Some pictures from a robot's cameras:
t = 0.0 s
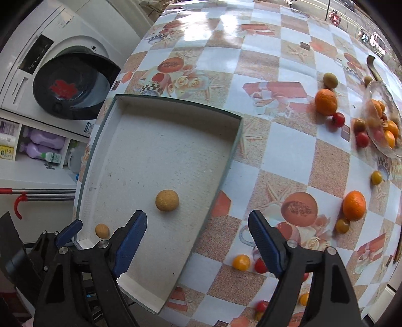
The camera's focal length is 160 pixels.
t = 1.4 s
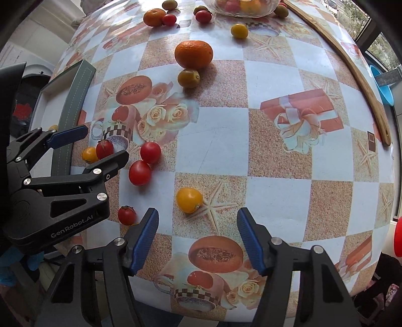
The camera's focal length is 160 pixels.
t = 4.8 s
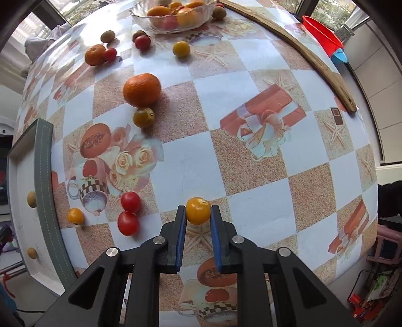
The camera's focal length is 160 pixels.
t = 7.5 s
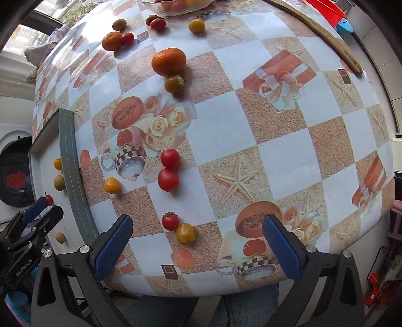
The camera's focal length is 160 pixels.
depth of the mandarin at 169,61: 13 cm.
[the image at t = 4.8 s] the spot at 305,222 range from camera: 13 cm.
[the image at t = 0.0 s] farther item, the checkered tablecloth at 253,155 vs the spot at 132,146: The spot at 132,146.
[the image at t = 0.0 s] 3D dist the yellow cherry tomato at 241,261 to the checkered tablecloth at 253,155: 13 cm.
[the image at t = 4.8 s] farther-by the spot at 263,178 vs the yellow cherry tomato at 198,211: 3 cm.
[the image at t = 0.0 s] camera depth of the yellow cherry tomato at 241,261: 15 cm.
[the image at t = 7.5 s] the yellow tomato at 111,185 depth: 17 cm.
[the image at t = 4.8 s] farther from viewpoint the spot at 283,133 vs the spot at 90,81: The spot at 90,81.
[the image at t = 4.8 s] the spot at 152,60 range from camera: 15 cm.
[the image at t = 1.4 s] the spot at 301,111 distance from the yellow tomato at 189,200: 14 cm.
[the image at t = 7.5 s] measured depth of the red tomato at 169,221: 16 cm.
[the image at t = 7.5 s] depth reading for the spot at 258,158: 15 cm.
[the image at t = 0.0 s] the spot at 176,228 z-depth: 19 cm.
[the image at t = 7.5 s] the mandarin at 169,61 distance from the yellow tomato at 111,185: 16 cm.
